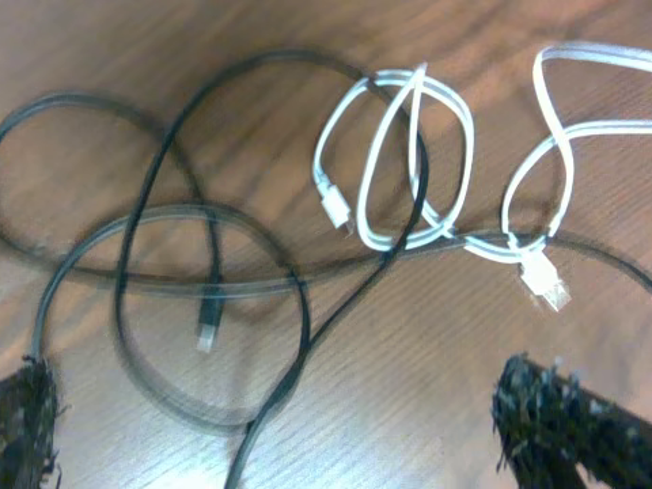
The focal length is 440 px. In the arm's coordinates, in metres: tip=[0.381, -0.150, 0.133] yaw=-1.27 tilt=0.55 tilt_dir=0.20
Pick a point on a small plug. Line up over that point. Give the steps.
Small plug: pixel (211, 303)
Spot straight below the gripper: (250, 340)
Gap right in the image ≈ -0.021 m
Gap up in the image ≈ 0.019 m
Image right, in the arm's axes = (cos(yaw), sin(yaw)) = (cos(-1.27), sin(-1.27)) = (0.296, -0.955)
Image up, in the arm's axes = (-sin(yaw), cos(yaw)) = (0.955, 0.296)
Move = gap right × image right + gap up × image up = -0.021 × (0.296, -0.955) + 0.019 × (0.955, 0.296) = (0.012, 0.026) m
Goal = tip + move = (0.381, -0.150) + (0.012, 0.026) = (0.393, -0.124) m
Distance to move = √(0.012² + 0.026²) = 0.029 m
Already lined up (within 0.02 m)? 0.029 ≥ 0.02, so no
